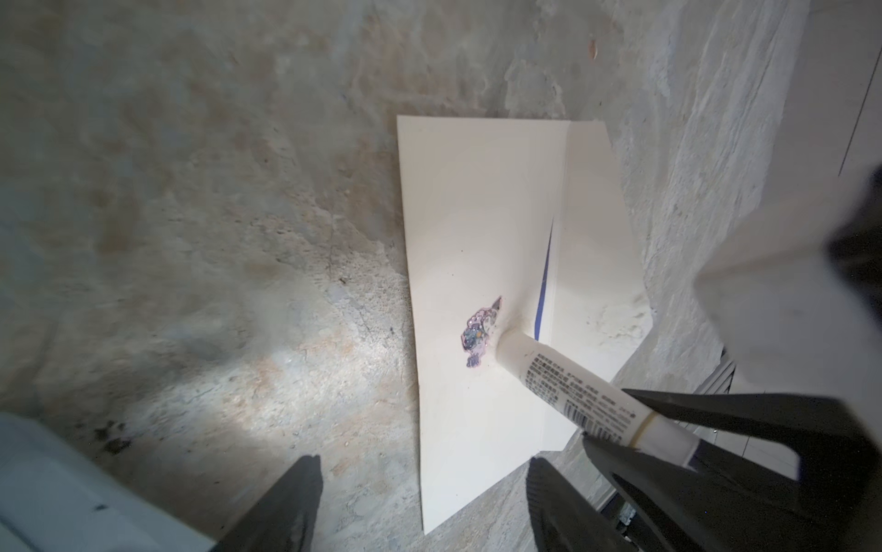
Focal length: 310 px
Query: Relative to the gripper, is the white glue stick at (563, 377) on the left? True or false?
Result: false
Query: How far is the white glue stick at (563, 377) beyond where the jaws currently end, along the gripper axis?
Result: about 58 millimetres
